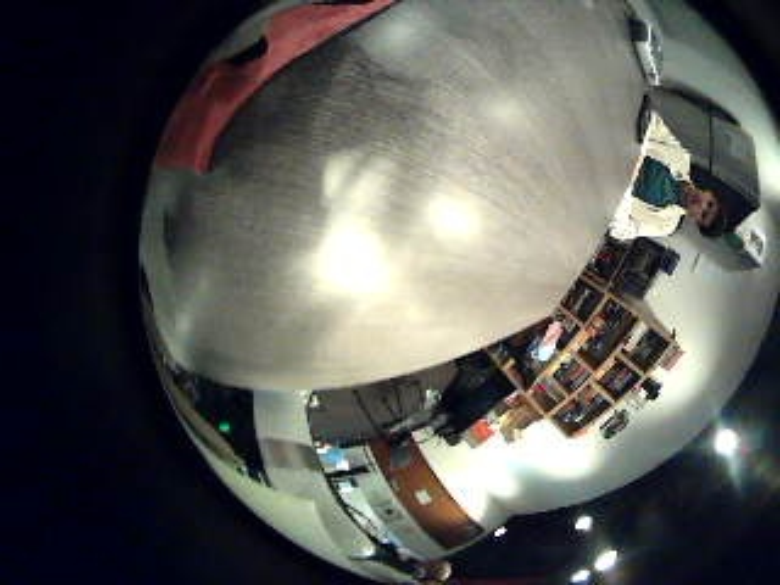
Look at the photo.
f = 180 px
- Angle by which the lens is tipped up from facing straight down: 42 degrees
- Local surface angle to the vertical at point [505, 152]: 90 degrees
